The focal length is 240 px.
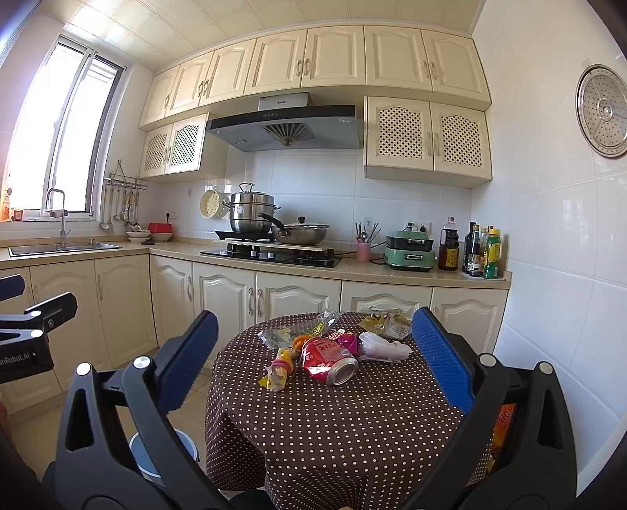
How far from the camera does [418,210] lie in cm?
143.7

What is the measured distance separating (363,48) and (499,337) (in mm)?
1710

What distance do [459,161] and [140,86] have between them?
8.304 ft

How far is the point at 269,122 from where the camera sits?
3.872 ft

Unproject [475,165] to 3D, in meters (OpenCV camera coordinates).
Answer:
(0.880, -0.416, 1.063)

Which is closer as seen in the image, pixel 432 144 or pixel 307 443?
pixel 307 443

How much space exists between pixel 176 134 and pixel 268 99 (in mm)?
840

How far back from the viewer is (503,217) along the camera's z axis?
92.7 cm

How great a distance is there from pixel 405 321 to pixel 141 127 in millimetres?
2305

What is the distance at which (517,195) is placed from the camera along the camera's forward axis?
31.36 inches

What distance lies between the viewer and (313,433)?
23.8 centimetres

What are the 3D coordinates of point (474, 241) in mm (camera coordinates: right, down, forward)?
(798, -1, 1016)

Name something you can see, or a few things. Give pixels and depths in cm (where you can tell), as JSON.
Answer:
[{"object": "clear wrapper", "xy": [297, 330]}, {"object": "crushed red can", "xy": [329, 359]}, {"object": "clear plastic bag", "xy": [382, 347]}, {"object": "yellow wrapper", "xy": [277, 372], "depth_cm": 35.6}, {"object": "gold packet", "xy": [385, 324], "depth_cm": 52.2}, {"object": "brown polka-dot cloth", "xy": [332, 424], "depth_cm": 25.6}]

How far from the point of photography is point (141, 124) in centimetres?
150.8

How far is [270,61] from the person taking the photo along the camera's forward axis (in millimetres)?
1204

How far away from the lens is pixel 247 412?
0.265m

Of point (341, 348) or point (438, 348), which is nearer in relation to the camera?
point (438, 348)

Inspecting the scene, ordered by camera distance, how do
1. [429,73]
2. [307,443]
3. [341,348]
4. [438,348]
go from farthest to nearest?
[429,73] → [341,348] → [307,443] → [438,348]
